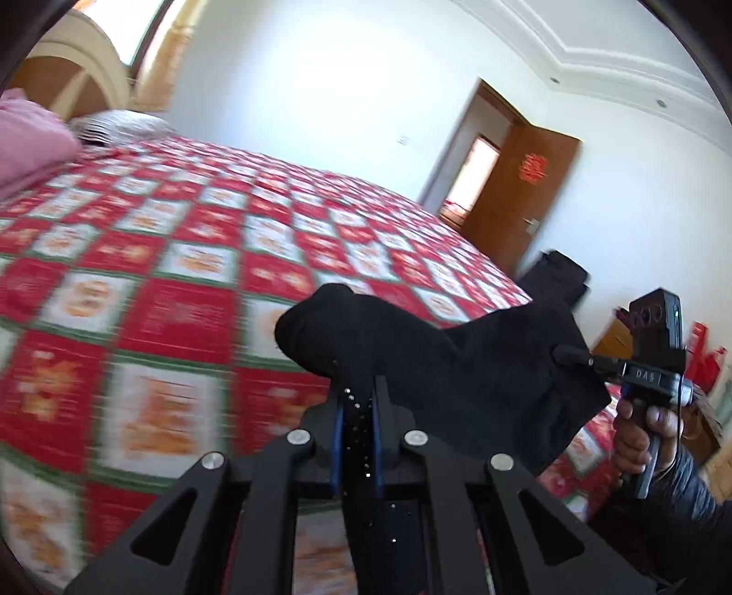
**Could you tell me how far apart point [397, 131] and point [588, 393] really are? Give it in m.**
roughly 2.55 meters

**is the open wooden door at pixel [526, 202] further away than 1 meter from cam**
yes

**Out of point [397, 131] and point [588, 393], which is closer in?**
Going with point [588, 393].

